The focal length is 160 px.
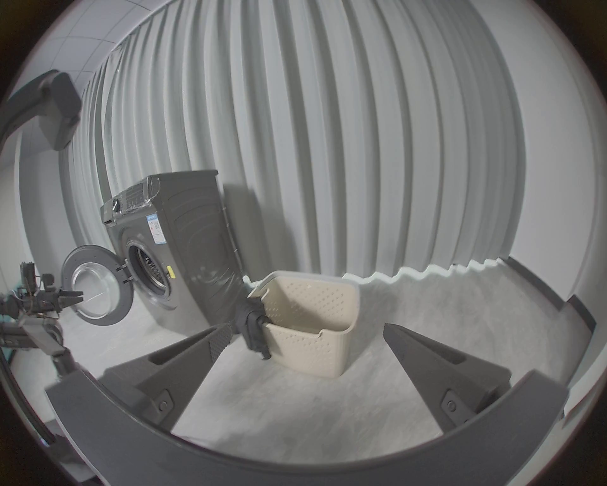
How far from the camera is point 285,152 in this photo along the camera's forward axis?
0.844 m

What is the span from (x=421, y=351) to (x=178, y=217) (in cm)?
71.7

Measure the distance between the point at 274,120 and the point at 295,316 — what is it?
107.7cm

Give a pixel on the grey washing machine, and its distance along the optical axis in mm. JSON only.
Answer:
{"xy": [189, 254], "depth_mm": 569}

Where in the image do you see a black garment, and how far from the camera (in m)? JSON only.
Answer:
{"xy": [251, 322], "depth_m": 0.469}

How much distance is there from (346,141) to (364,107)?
0.211 meters

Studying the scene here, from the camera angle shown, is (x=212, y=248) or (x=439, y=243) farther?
(x=439, y=243)

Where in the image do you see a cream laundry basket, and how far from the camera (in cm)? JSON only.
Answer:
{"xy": [328, 351], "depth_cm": 44.8}

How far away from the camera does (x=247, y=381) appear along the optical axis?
1.805 ft

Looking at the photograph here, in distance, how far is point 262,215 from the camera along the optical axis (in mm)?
963

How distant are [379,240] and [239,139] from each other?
1088 mm

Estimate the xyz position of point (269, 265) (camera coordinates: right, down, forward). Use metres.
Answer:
(-0.242, 0.166, 1.136)

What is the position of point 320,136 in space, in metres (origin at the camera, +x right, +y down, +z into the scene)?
(0.085, -0.561, 0.774)

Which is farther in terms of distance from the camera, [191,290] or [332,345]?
[191,290]

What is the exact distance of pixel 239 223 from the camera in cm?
102.4

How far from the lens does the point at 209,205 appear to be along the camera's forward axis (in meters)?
0.704

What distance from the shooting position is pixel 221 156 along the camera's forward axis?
0.847 metres

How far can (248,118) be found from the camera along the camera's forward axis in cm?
74.4

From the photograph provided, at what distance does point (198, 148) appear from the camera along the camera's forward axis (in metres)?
0.845

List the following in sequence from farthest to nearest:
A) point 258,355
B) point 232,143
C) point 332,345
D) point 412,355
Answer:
point 232,143
point 258,355
point 332,345
point 412,355
